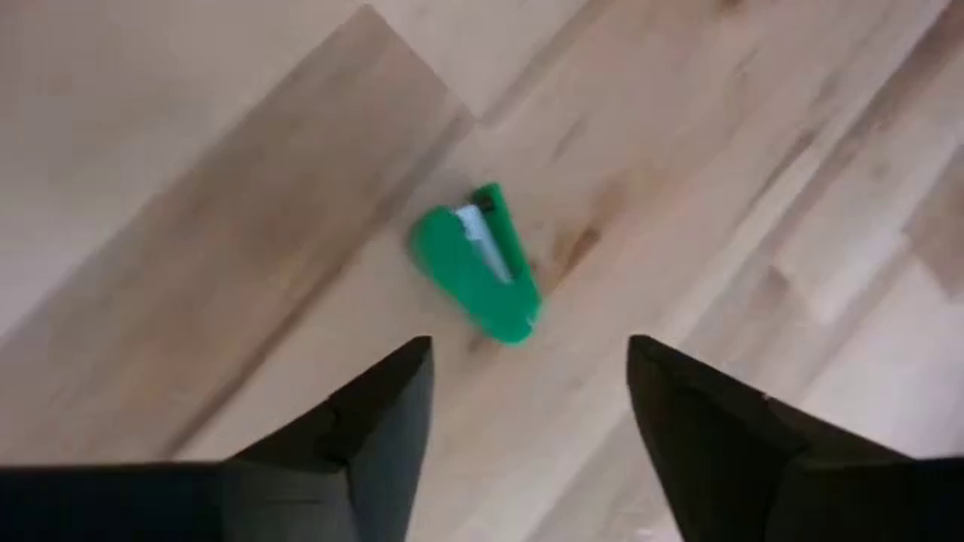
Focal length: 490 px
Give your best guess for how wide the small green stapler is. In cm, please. It's about 2.2 centimeters across.
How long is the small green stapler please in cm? Best guess, 3.6 centimeters.
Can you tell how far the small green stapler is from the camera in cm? Looks like 12.0 centimeters.
